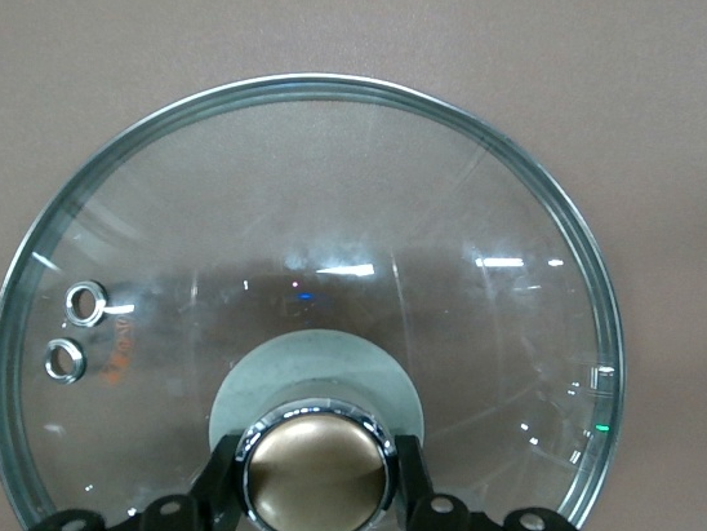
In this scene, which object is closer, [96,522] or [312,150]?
[96,522]

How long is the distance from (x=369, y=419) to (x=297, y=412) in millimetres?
20

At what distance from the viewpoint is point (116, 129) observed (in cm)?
17.8

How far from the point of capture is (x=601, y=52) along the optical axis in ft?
0.620

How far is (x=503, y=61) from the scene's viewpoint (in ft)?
0.612

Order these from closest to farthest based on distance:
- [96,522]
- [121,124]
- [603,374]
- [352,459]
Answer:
[96,522] → [352,459] → [121,124] → [603,374]

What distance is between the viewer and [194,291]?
0.634ft

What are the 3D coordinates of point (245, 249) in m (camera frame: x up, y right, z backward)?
(0.006, -0.042, -0.193)

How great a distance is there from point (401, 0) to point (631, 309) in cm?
14.9

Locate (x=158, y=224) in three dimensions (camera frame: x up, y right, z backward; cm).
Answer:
(1.6, -7.4, -18.9)

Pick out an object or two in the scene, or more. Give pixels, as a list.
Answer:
- glass lid [320, 216]

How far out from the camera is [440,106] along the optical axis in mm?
185

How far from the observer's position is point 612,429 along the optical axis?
0.203 metres

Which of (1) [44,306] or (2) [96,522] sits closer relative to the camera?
(2) [96,522]

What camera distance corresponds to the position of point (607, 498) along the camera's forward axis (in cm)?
21.0

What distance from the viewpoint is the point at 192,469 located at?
0.200 metres

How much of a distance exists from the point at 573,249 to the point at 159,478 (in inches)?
7.45

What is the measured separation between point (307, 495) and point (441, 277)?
97 mm
